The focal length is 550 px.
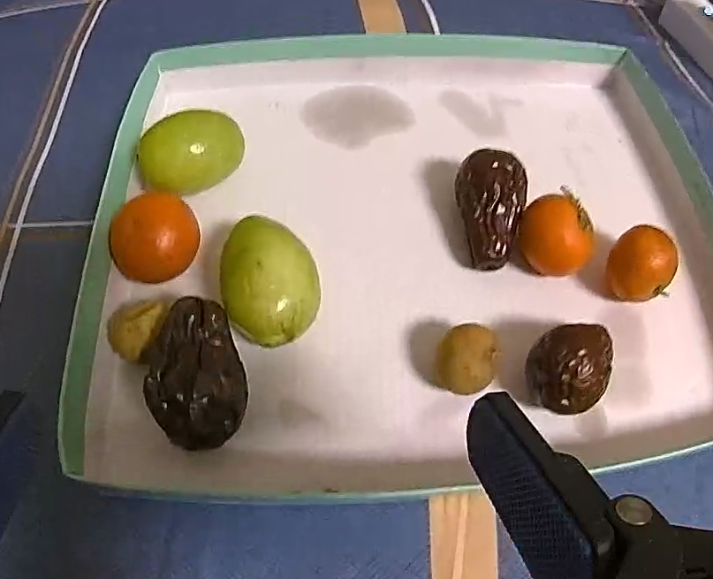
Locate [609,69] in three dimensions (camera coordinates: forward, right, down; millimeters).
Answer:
(296, 166, -131)

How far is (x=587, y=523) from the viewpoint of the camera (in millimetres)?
73

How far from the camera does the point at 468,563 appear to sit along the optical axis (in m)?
0.18

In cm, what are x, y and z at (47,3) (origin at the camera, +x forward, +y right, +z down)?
(34.9, -24.8, -23.7)

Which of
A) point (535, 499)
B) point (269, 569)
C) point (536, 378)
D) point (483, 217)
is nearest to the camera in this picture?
point (535, 499)

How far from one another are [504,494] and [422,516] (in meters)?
0.10

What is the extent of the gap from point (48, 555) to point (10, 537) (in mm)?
19

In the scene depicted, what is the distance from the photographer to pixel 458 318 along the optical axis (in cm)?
22.5

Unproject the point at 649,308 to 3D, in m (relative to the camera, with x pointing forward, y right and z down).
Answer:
(0.231, 0.141, 0.012)

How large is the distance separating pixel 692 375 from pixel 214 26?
1.134 feet

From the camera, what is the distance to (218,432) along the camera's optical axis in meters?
0.18

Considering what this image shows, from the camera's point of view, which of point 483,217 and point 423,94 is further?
point 423,94

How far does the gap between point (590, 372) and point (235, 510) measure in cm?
13.8

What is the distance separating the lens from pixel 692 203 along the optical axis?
24.6 centimetres

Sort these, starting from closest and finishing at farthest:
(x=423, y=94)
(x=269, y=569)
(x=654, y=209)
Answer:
(x=269, y=569), (x=654, y=209), (x=423, y=94)

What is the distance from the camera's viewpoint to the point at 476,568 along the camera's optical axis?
17.8cm

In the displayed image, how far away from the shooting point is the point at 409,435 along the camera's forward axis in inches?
7.91

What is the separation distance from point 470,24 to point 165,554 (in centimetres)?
34.6

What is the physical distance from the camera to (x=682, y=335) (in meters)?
0.23

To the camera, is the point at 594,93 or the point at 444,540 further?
the point at 594,93

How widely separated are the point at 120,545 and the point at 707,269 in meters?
0.29

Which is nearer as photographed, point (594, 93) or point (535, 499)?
point (535, 499)

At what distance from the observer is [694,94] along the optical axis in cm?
31.6
